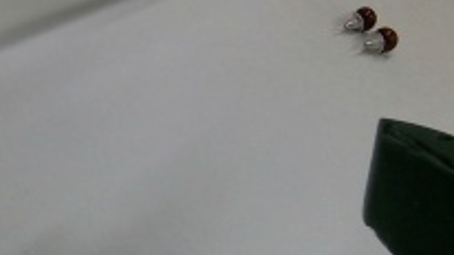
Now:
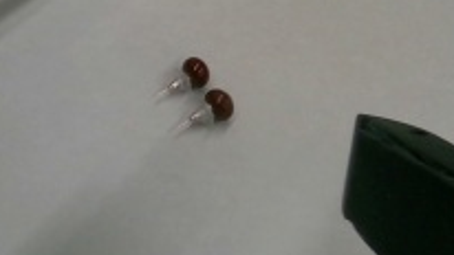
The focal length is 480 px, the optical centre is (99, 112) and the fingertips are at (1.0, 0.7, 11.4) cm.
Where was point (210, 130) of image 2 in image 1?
[378, 55]
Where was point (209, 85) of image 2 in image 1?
[377, 26]
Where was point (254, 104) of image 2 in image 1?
[413, 42]
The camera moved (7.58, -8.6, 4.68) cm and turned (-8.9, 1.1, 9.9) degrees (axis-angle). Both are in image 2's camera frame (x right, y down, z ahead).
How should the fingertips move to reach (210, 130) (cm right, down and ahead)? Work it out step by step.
In image 1: (378, 55)
Lens distortion: small
Without the rotation = (378, 55) rotated by (8.9, -1.1, -9.9) degrees = (356, -70)
Shift in y = -70 - 130 = -200 px
Pixels from centre = -70 - 112 = -182 px
Depth = (focal length × move down - pixels from centre × move ahead) / shift = (480 × (-8.6) - (-182) × 4.68) / (-200) = (-4128 - (-851.76)) / (-200) = -3276.24 / (-200) = 16.4 cm
Right of the camera = (x - centre x) × depth / focal length = (210 - 99) × 16.4 / 480 = 3.8 cm
Down from the camera = (y - centre y) × depth / focal length = (130 - 112) × 16.4 / 480 = 0.6 cm
Offset = (right, down, depth) - fingertips = (3.8, 0.6, 16.4) - (1.0, 0.7, 11.4) = (2.8, -0.1, 5.0) cm
Would closing now pinch that exact spot? no
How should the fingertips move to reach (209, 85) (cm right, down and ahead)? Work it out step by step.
In image 1: (377, 26)
Lens distortion: small
Without the rotation = (377, 26) rotated by (8.9, -1.1, -9.9) degrees = (352, -101)
Shift in y = -101 - 85 = -186 px
Pixels from centre = -101 - 112 = -213 px
Depth = (focal length × move down - pixels from centre × move ahead) / shift = (480 × (-8.6) - (-213) × 4.68) / (-186) = (-4128 - (-996.84)) / (-186) = -3131.16 / (-186) = 16.8 cm
Right of the camera = (x - centre x) × depth / focal length = (209 - 99) × 16.8 / 480 = 3.9 cm
Down from the camera = (y - centre y) × depth / focal length = (85 - 112) × 16.8 / 480 = -0.9 cm
Offset = (right, down, depth) - fingertips = (3.9, -0.9, 16.8) - (1.0, 0.7, 11.4) = (2.9, -1.6, 5.4) cm
Would closing now pinch that exact spot? no
